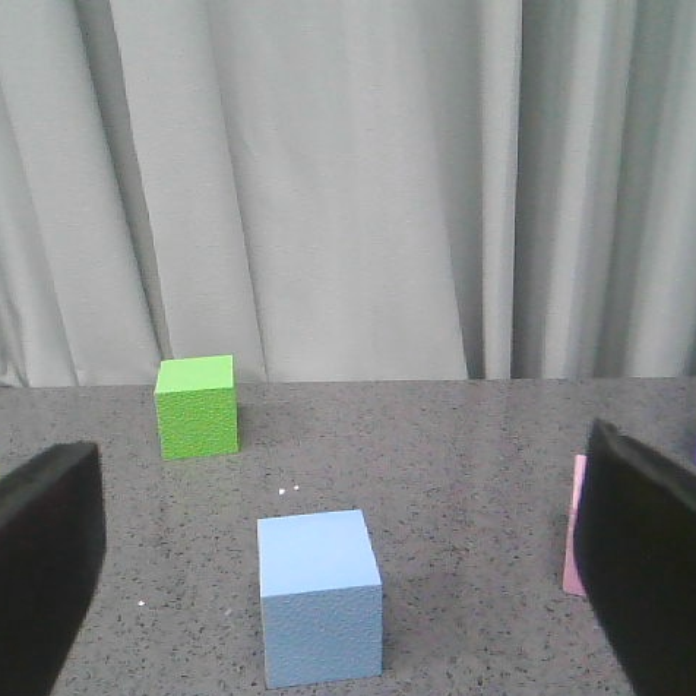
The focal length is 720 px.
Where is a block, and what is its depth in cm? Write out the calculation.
Pixel: (322, 581)
Edge pixels: (260, 602), (380, 594)
Apparent span = √((380 − 260)² + (602 − 594)²) = 120 px
Real span ≈ 5.9 cm
Depth = focal length × real span ÷ apparent span = 720 × 5.9 ÷ 120 = 35.4 cm
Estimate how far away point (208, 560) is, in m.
0.463
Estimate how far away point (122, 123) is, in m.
0.633
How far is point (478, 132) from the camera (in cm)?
63.7
